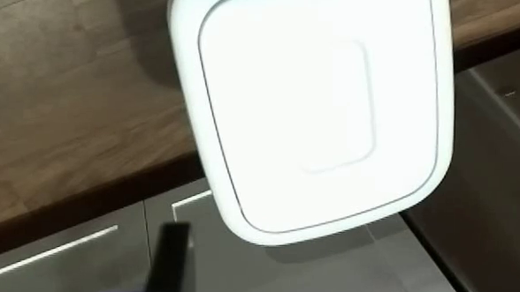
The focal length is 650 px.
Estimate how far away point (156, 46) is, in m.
1.265
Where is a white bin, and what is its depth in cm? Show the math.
Pixel: (312, 27)
Edge pixels: (180, 74), (451, 50)
Span in pixels = sqrt((451 - 180)**2 + (74 - 50)**2) = 272 px
Actual span ~ 31.0 cm
Depth = focal length * actual span / span in pixels = 650 * 31.0 / 272 = 74.1 cm
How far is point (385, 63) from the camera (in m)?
0.730
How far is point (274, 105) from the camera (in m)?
0.736
